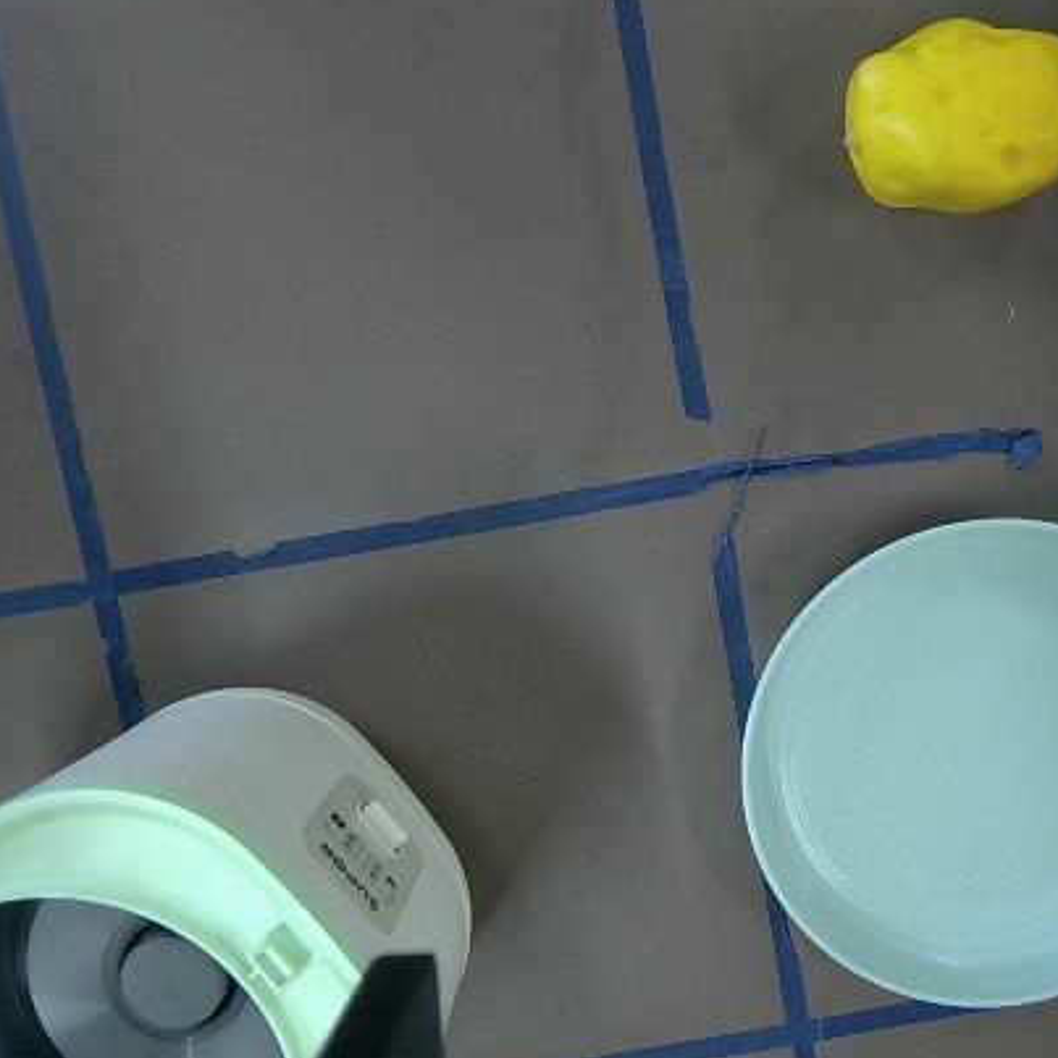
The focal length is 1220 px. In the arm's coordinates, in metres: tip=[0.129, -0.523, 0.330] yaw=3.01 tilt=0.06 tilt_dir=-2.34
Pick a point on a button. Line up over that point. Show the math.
Button: pixel (376, 815)
Where the gripper would land: (717, 622)
Error right in the picture: about -0.119 m
Error up in the picture: about -0.053 m
Picture right, in the arm's axes = (cos(yaw), sin(yaw)) = (cos(3.01), sin(3.01)) = (-0.991, 0.131)
Picture up, in the arm's axes = (-sin(yaw), cos(yaw)) = (-0.131, -0.991)
Move = error right * picture right + error up * picture up = -0.119 * (-0.991, 0.131) + (-0.053) * (-0.131, -0.991) = (0.125, 0.037) m
New position = tip + move = (0.129, -0.523) + (0.125, 0.037) = (0.254, -0.486) m
Distance to move = sqrt(0.125^2 + 0.037^2) = 0.130 m
Lined up already (within 0.02 m)? 0.130 >= 0.02, so no
